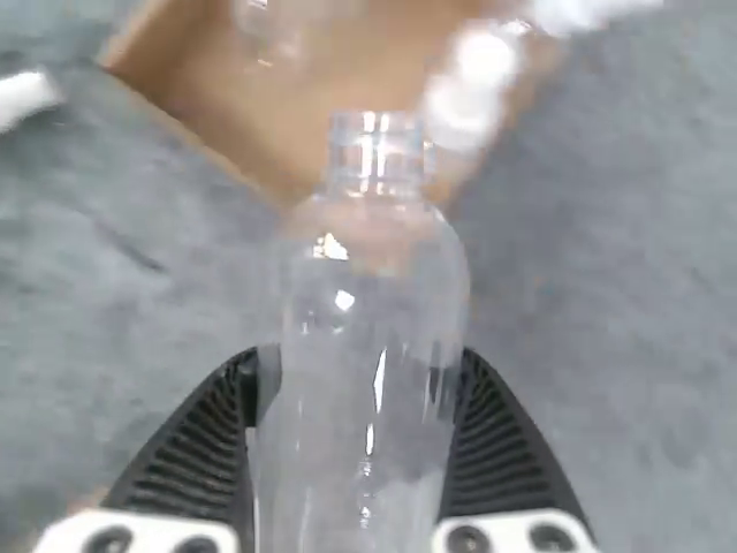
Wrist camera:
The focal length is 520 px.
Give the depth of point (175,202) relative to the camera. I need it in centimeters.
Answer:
Approx. 30.2 cm.
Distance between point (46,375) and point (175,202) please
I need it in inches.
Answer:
Approx. 4.6 in.
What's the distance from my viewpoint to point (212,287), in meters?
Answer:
Approx. 0.307 m.
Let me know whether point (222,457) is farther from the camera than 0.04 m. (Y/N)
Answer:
Y.
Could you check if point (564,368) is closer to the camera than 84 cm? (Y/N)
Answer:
Y.
